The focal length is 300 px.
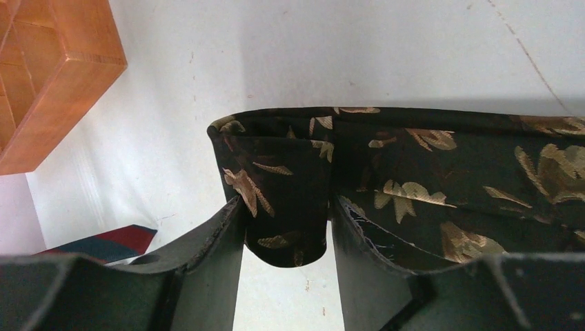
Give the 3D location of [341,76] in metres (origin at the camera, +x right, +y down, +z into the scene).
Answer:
(0.025, -0.048, 0.159)

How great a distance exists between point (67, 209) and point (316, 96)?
1.394ft

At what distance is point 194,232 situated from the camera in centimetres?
9.6

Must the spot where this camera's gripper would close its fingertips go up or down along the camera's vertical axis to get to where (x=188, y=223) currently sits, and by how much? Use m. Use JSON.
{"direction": "down", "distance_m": 0.032}

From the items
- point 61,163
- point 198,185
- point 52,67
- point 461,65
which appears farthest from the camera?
point 61,163

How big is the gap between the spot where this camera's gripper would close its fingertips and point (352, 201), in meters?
0.036

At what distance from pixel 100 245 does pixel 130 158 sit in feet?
0.286

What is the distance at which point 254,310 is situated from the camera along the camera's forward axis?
226mm

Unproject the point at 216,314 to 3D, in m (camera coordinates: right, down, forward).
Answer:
(-0.022, 0.043, 0.085)

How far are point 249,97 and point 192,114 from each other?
0.201ft

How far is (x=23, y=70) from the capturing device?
343mm

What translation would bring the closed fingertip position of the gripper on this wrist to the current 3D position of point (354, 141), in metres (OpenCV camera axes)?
(0.033, -0.030, 0.000)

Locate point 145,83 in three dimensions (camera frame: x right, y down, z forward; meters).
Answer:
(-0.132, -0.073, 0.263)

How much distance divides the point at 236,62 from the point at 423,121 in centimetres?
12.8

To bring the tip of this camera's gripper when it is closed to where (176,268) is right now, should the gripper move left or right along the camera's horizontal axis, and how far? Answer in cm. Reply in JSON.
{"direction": "left", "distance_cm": 2.1}

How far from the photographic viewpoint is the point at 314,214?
12.8 cm

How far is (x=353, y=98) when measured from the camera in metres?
0.157

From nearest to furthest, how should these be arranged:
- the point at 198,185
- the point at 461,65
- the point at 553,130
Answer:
the point at 553,130, the point at 461,65, the point at 198,185

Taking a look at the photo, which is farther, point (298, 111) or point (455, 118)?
point (298, 111)

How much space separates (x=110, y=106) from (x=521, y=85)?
1.113 ft

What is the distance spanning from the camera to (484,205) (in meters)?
0.123

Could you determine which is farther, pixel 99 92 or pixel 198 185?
pixel 99 92

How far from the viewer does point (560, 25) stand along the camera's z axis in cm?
10.9

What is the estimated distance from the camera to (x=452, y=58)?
129 millimetres

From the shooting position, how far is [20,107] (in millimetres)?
344

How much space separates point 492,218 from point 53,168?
521mm

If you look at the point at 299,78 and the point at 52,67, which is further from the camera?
the point at 52,67
